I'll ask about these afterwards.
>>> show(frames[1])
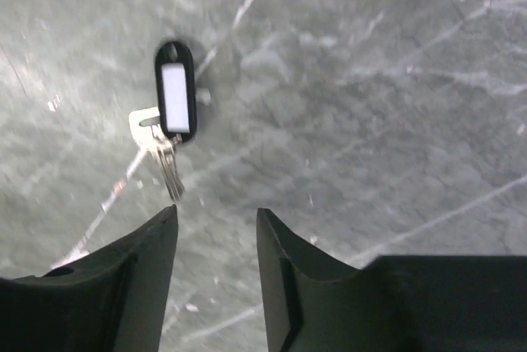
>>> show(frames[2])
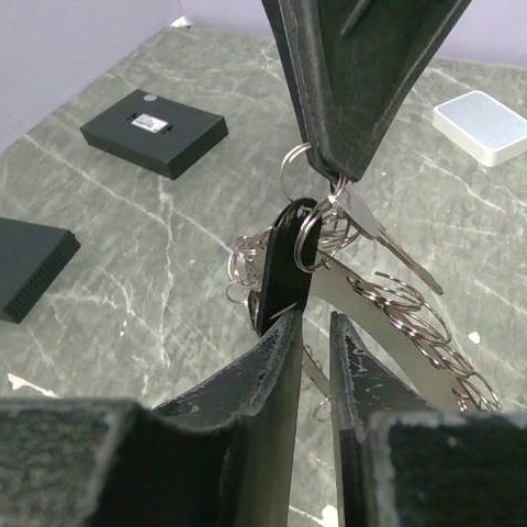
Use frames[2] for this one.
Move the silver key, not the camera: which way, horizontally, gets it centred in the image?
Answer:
Left
